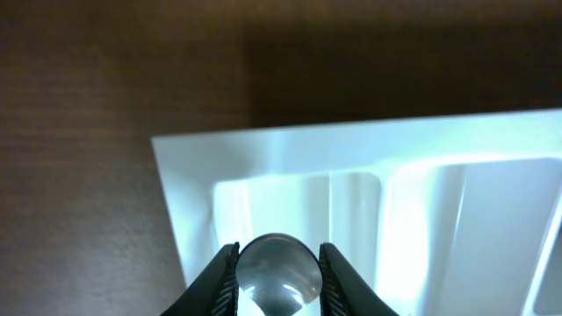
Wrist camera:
(1) How far do you reckon the spot at [120, 49] is from the spot at [141, 204], in centimeters?
Solution: 8.8
(2) Can you tell how far the spot at [120, 49] is from the camera, in centimeters?
Solution: 14.2
(3) Estimate depth: the spot at [183, 40]. (in centimeters)
Solution: 14.3
(4) Could you work out the distance between the spot at [299, 184] and the spot at [183, 40], in centimeters?
Solution: 10.0
(5) From where this photo was taken, how far away is the spot at [141, 204], in centimeters?
Solution: 17.2
(6) Roughly how far is the spot at [478, 159] from the spot at [545, 171] in the actual scene, in centimeters?
Solution: 4.3
